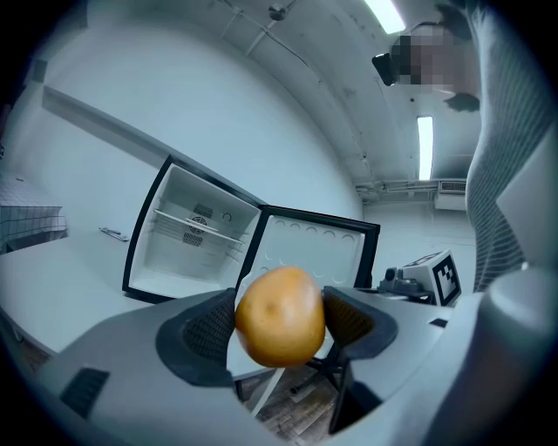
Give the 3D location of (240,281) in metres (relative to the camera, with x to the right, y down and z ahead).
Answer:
(-0.158, 0.234, 0.481)

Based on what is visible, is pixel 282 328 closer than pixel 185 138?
Yes

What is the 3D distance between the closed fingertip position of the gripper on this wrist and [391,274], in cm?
17.1

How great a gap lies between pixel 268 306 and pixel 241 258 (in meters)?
0.48

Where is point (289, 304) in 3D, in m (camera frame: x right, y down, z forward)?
(0.006, 0.049, 0.071)

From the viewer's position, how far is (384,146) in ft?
6.07

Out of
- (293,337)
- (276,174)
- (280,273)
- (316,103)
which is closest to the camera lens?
(293,337)

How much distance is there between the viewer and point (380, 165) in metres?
2.23

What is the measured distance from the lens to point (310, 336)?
66 mm

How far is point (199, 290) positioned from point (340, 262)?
1.920 ft

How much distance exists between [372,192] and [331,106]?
7.598ft

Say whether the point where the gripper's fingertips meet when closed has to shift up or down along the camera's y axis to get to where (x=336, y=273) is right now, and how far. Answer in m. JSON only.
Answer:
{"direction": "down", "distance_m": 0.100}

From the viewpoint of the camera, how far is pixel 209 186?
437mm

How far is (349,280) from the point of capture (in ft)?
1.10

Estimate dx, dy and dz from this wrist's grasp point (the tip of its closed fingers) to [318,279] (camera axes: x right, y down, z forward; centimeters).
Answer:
(11.0, 12.1, 26.8)

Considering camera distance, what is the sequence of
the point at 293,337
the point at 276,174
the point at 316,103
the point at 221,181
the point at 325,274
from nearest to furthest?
the point at 293,337, the point at 325,274, the point at 221,181, the point at 276,174, the point at 316,103

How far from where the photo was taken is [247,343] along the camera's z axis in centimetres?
6.6

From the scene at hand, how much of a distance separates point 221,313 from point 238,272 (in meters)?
0.49

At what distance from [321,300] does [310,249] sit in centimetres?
34.3

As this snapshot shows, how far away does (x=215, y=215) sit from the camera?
0.63 metres

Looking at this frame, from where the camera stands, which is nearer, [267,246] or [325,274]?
[325,274]

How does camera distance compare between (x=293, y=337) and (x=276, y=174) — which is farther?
(x=276, y=174)

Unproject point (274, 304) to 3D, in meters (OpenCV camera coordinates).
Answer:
(-0.004, 0.048, 0.070)

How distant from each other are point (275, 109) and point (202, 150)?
3.614 ft

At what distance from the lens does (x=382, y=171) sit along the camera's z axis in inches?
92.23

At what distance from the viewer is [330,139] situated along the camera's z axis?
211.7 centimetres

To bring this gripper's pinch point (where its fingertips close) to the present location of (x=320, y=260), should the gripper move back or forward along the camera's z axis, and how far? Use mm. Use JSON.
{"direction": "forward", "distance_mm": 286}
